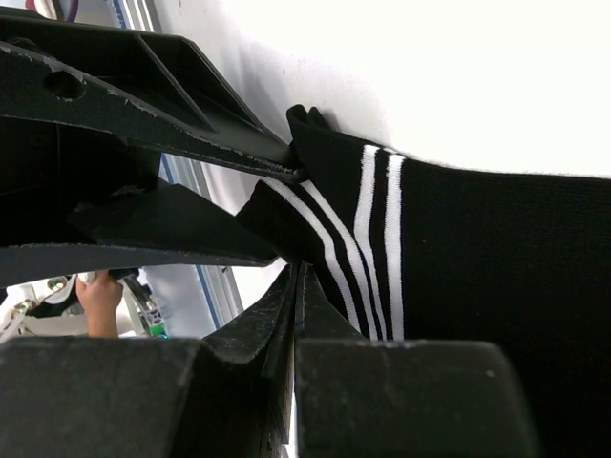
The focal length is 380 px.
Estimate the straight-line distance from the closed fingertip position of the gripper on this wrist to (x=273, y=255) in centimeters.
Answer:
1.9

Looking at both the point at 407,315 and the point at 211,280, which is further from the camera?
the point at 211,280

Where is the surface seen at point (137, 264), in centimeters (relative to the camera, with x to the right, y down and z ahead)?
(-6.9, 1.5, 14.7)

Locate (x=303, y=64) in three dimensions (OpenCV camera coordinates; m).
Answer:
(-0.004, -0.061, 0.140)

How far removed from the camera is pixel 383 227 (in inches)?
4.75

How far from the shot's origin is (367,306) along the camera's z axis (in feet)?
0.465

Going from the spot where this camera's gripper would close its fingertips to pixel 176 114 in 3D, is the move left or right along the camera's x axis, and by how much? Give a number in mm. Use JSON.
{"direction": "left", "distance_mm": 44}

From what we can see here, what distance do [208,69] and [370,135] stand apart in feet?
0.249

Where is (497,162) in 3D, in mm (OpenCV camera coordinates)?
(44, -16, 90)

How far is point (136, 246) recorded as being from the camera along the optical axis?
5.53 inches

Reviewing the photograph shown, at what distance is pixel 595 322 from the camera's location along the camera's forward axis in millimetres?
78

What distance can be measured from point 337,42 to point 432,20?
37 mm

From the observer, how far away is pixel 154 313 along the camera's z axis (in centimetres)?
74.4

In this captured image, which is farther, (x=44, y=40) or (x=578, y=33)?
(x=44, y=40)

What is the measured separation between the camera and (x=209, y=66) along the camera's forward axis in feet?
0.499

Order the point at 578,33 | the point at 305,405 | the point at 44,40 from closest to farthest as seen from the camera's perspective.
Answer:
the point at 305,405, the point at 578,33, the point at 44,40

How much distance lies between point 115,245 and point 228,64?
107 mm

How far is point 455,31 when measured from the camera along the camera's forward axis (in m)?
0.088

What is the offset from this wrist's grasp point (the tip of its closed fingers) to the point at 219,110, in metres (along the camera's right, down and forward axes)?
(-0.032, -0.065, 0.001)

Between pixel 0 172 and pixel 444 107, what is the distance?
14.7 centimetres

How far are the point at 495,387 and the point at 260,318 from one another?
67mm

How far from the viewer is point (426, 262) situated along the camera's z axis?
11.1 cm

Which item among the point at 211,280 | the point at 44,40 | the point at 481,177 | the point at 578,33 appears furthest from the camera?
the point at 211,280

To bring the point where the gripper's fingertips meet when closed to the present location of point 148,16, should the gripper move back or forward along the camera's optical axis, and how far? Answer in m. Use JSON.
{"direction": "forward", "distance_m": 0.112}

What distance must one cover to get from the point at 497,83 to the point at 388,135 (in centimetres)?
3.7

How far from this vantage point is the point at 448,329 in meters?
0.113

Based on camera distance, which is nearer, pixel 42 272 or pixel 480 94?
pixel 480 94
